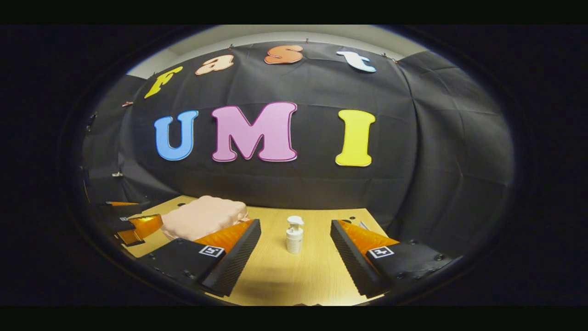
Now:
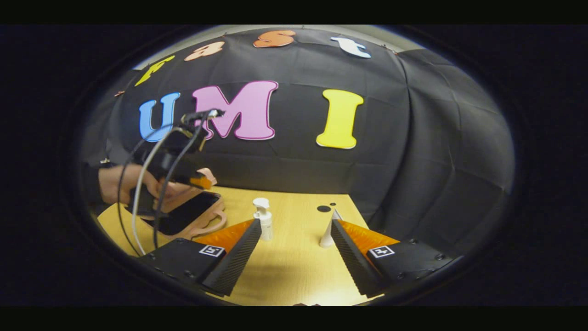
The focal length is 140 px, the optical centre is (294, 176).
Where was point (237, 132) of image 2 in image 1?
[260, 154]
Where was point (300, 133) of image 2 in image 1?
[320, 154]
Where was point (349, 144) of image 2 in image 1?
[365, 161]
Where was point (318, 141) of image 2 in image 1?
[337, 161]
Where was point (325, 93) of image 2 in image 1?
[340, 113]
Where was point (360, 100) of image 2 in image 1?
[372, 118]
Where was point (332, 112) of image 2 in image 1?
[348, 133]
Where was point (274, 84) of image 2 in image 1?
[293, 106]
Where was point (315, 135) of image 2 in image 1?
[334, 155]
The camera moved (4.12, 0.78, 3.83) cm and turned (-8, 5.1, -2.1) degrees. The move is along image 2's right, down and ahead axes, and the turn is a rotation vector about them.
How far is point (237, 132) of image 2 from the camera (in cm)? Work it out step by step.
In image 1: (260, 154)
Lens distortion: too large to triangulate
Depth ≈ 47.2 cm
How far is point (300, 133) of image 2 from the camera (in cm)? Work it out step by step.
In image 1: (320, 154)
Lens distortion: too large to triangulate
Depth ≈ 48.4 cm
